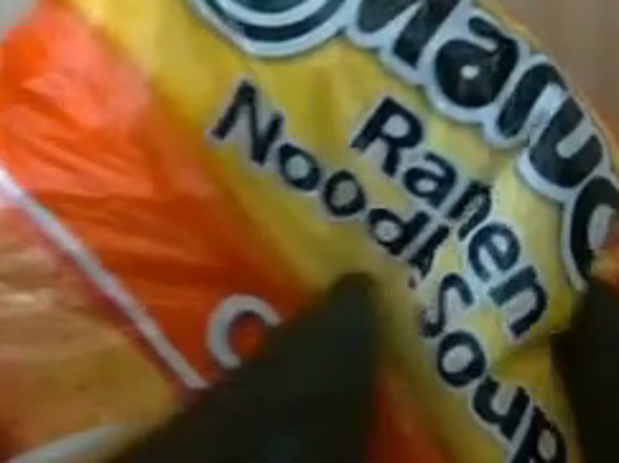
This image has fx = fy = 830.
the orange Maruchan packet at pixel (334, 184) observed depth: 9 cm
depth to pixel (299, 8): 9 cm
pixel (143, 370) z distance from camera: 10 cm
distance from camera to pixel (576, 314): 9 cm
